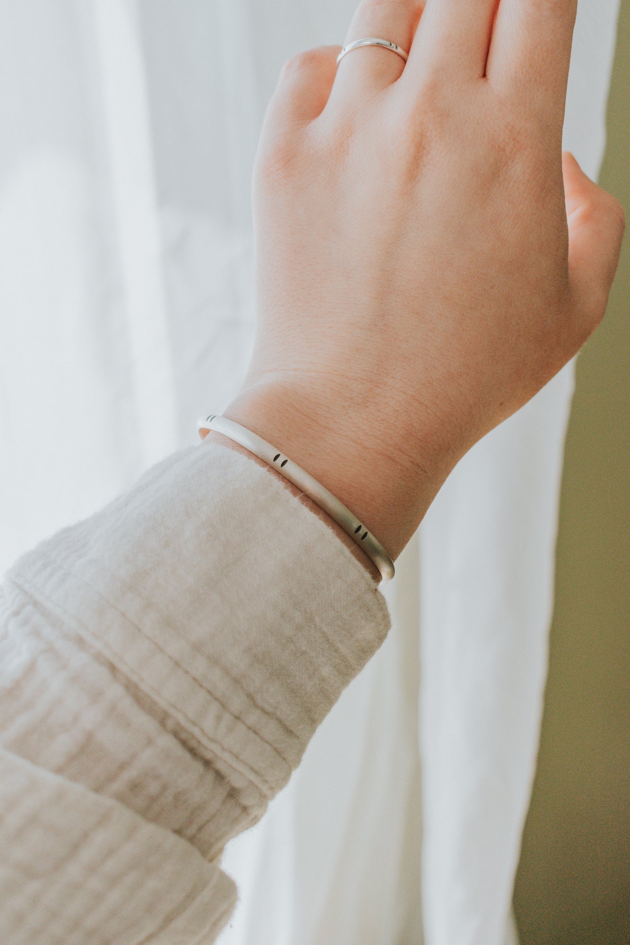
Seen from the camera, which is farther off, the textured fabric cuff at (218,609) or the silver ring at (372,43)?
The silver ring
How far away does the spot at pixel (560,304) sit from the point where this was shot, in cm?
28.1 cm
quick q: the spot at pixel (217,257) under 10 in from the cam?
No
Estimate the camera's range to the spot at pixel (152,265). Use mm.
386 mm
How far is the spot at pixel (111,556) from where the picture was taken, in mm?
213 mm
